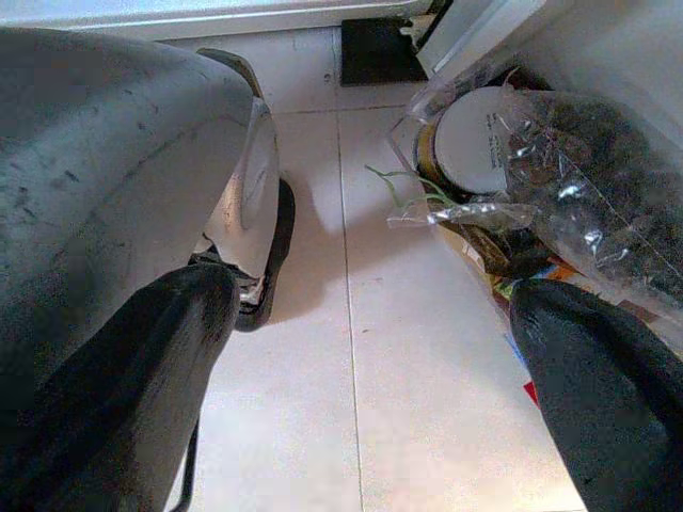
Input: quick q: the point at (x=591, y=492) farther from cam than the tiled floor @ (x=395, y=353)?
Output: no
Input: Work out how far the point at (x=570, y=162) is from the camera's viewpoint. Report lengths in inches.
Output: 10.3 inches from the camera.
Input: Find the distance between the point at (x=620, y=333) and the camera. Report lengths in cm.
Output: Looks like 7.1 centimeters.
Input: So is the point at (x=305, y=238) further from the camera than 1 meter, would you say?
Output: no
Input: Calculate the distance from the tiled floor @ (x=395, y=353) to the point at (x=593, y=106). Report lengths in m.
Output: Best guess: 0.383 meters.
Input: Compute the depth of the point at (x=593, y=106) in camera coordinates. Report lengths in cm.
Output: Roughly 26.3 centimeters from the viewpoint.
